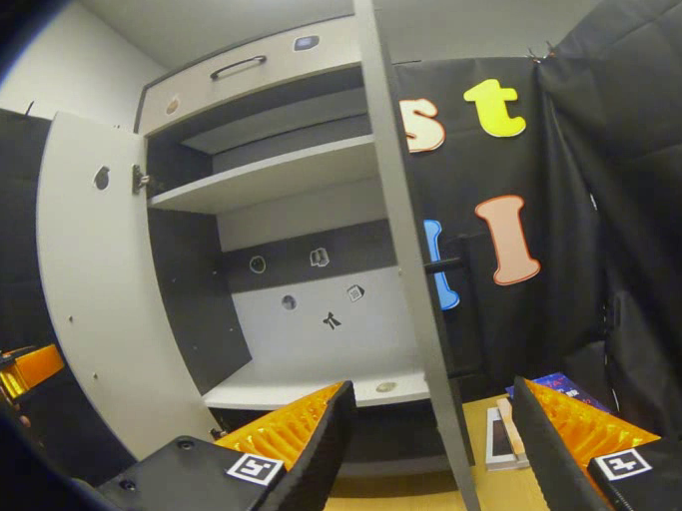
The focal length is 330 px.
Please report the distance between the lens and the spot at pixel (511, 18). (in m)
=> 0.892 m
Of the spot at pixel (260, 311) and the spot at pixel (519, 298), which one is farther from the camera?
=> The spot at pixel (519, 298)
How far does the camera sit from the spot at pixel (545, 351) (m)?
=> 0.911 m
